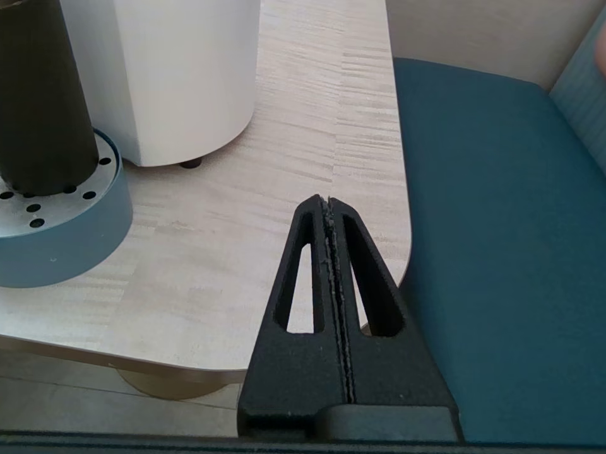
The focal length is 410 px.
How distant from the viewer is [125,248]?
0.291m

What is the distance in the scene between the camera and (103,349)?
0.783ft

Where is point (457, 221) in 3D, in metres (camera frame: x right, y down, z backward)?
(0.289, -0.010, -0.769)

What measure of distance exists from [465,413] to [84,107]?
54.5cm

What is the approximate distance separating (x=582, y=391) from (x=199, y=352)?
1.868 feet

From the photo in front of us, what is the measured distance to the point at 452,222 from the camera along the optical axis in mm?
768

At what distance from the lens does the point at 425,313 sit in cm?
63.1

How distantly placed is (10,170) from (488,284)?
666 millimetres

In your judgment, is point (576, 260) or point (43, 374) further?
point (43, 374)

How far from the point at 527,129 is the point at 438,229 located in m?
0.465

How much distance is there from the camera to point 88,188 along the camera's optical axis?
0.260 metres

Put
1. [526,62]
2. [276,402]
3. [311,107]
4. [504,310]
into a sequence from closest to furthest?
1. [276,402]
2. [311,107]
3. [504,310]
4. [526,62]

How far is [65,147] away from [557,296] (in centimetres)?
72.7

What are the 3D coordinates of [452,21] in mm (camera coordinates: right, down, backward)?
(439, -606, -1204)

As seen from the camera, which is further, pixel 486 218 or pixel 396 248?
pixel 486 218

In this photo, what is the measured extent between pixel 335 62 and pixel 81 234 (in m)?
0.390

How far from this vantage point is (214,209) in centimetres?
32.6

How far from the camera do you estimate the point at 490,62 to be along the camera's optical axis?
4.172 feet

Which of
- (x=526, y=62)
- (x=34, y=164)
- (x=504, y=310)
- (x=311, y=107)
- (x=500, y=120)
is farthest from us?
(x=526, y=62)

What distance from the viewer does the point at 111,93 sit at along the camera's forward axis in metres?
0.283

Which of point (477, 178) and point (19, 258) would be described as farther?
point (477, 178)

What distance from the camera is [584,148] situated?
0.979m

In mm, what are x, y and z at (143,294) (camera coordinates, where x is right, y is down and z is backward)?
(-107, 46, -267)
